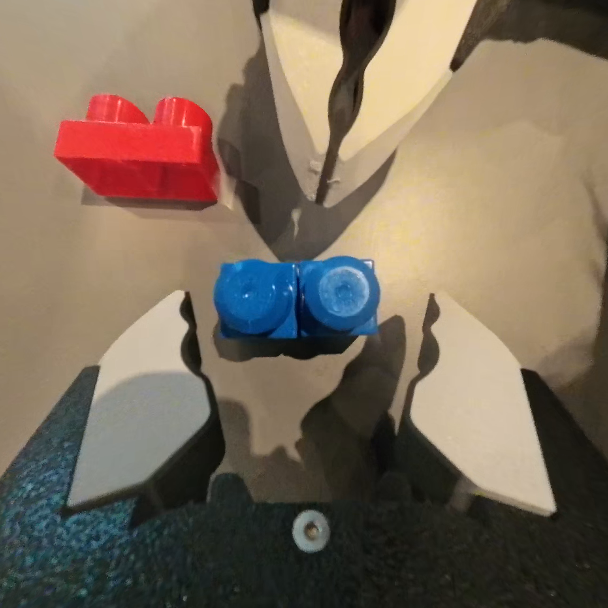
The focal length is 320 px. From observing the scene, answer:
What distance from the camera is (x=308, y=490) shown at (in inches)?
6.25

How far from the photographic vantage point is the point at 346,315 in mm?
109

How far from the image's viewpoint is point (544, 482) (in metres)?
0.059

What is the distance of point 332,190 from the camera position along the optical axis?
4.57 inches

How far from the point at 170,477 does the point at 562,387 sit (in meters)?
0.189

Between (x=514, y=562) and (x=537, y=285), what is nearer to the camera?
(x=514, y=562)

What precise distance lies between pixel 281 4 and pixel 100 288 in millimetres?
148

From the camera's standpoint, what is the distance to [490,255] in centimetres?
16.9

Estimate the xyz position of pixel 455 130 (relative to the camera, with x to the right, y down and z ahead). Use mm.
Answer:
(84, -95, 176)

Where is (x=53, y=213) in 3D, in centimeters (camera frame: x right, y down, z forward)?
(-13.3, -4.8, 17.2)

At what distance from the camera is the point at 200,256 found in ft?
0.558

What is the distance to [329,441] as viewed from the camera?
161 mm

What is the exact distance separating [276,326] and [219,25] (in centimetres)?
17.7

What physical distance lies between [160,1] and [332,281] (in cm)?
19.9

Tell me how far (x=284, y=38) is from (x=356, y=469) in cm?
17.8

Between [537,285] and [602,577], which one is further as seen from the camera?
[537,285]

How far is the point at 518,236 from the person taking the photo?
170 mm

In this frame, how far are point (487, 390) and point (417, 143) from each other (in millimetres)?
147

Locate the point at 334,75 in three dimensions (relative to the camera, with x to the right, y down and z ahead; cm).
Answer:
(1.0, -7.0, 9.9)

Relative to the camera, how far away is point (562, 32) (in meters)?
0.180
